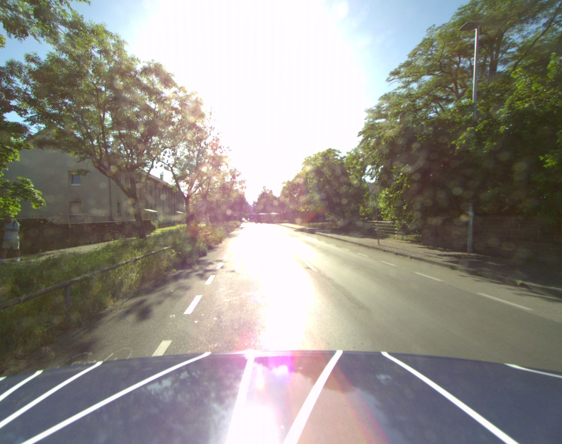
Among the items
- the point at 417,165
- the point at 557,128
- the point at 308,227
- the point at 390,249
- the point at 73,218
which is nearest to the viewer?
the point at 557,128

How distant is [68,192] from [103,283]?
73.5 feet

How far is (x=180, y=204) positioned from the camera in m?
52.0

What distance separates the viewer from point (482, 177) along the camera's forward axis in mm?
8901

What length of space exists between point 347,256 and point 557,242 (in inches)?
239

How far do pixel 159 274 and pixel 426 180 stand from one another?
36.3ft

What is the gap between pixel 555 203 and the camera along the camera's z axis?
7362mm

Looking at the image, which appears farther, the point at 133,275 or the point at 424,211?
the point at 424,211

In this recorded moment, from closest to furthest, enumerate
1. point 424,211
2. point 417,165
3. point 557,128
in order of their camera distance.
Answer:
point 557,128 < point 424,211 < point 417,165

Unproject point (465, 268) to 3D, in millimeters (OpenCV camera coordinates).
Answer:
(5720, 1475, 8787)

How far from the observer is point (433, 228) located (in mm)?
13086

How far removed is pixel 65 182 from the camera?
68.3 ft

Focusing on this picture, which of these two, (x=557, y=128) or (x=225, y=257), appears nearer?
(x=557, y=128)

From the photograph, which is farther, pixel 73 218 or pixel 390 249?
pixel 73 218

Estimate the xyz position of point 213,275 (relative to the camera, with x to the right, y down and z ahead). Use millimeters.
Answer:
(-2106, 1633, 7640)

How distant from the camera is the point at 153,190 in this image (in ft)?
112

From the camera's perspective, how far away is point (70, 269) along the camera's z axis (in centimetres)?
567

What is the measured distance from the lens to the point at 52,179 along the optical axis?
20619mm

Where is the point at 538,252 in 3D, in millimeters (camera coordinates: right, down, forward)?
(7633, 921, 8605)

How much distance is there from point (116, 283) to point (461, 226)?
1266cm

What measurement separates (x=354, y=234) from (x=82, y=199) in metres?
24.2

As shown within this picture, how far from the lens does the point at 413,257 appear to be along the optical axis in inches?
427

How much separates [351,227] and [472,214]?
1715 cm
